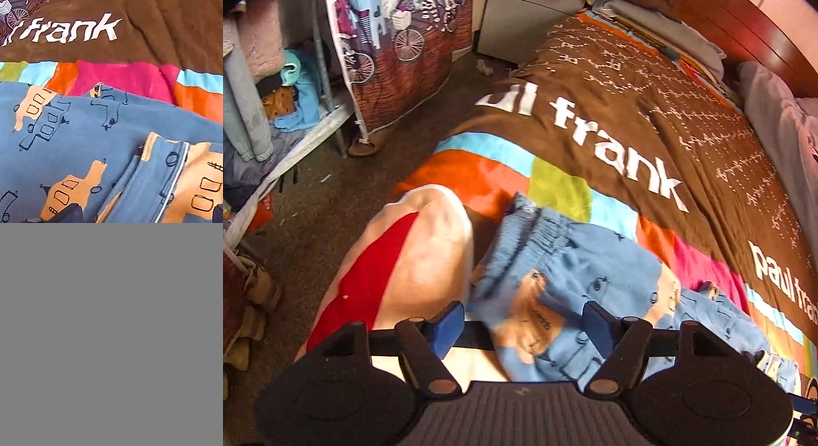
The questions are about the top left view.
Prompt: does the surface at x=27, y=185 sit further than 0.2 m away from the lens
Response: yes

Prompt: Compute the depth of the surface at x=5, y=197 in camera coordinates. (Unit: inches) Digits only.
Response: 9.7

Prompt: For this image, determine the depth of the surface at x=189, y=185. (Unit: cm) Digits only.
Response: 18.5

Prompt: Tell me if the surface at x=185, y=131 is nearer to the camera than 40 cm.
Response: yes

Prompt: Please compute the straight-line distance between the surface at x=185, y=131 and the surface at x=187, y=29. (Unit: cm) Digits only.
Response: 17.2

